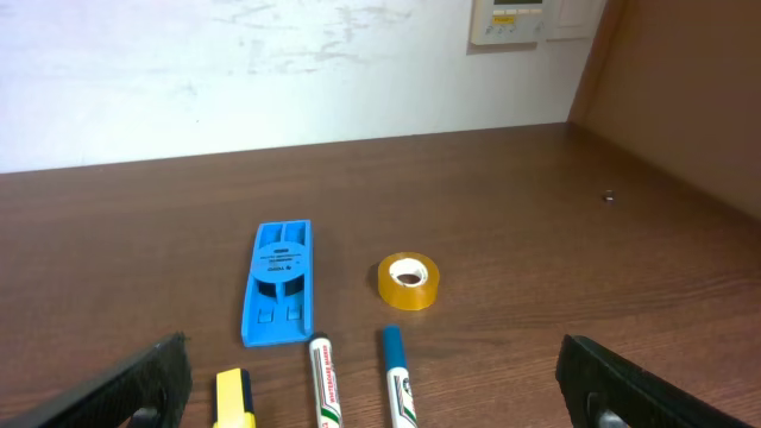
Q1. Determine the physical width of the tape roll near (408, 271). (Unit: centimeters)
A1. Approx. 5.2 cm

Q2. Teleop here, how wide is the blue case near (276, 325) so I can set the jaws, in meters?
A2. Approx. 0.054 m

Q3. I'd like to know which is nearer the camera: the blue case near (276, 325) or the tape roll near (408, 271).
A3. The blue case

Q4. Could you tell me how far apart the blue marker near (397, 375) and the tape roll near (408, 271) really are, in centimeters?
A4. Approx. 11.2 cm

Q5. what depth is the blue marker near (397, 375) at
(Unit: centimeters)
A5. Approx. 26.1 cm

